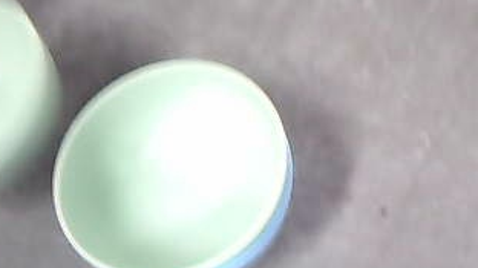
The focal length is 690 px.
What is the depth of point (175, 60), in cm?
50.0
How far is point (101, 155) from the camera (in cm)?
42.8
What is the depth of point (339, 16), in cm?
50.2
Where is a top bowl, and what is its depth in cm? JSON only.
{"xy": [172, 169], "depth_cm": 45.6}
